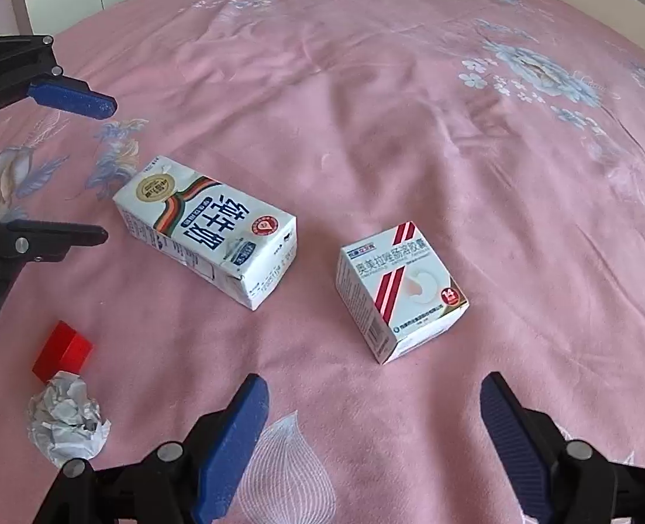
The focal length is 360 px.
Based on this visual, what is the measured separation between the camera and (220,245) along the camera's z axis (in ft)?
0.61

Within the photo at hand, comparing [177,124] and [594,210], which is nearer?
[594,210]

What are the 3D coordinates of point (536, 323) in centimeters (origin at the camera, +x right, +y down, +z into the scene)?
(13.2, 3.7, 19.2)

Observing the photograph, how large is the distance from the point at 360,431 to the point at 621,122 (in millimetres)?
580

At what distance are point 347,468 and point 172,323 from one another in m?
0.13

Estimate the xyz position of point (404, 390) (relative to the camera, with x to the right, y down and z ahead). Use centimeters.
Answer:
(4.2, 6.7, 17.7)

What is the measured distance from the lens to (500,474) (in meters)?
0.14

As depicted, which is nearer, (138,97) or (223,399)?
(223,399)

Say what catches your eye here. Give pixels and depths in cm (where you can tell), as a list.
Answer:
- small white medicine box (400, 290): 16.5 cm
- crumpled paper ball (66, 419)
- small red block (62, 351)

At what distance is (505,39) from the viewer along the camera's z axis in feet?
1.71

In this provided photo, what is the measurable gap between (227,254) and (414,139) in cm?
19.5

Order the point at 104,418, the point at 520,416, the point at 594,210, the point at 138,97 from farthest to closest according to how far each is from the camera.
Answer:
the point at 138,97 > the point at 594,210 > the point at 104,418 > the point at 520,416

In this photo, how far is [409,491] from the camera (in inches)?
5.69

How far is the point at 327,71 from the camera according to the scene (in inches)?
14.43

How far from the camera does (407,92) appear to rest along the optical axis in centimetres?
34.1

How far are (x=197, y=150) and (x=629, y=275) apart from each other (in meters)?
0.38

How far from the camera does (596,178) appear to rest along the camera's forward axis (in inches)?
11.13

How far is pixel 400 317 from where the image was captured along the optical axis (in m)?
0.16
